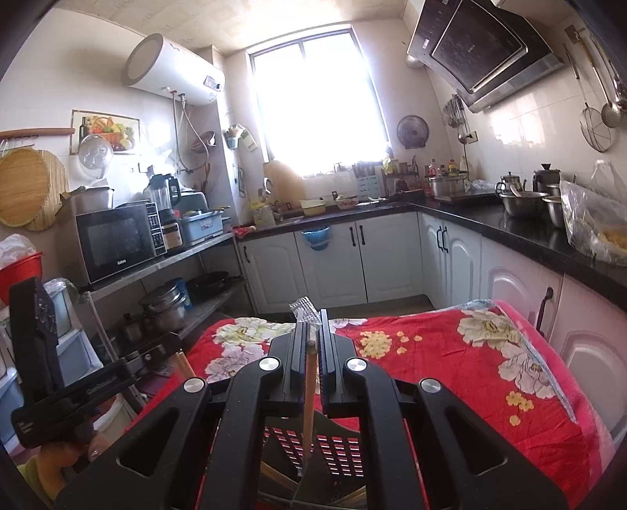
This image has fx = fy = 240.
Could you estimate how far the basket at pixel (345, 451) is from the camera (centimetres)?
About 17.1 centimetres from the camera.
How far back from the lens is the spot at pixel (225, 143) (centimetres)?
182.3 centimetres from the camera.
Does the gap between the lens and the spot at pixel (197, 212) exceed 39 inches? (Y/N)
Y
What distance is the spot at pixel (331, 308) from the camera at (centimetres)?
The depth is 172.1 centimetres.
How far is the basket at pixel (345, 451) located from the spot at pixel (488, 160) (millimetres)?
They're about 1722 millimetres apart.
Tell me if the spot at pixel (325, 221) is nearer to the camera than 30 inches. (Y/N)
N
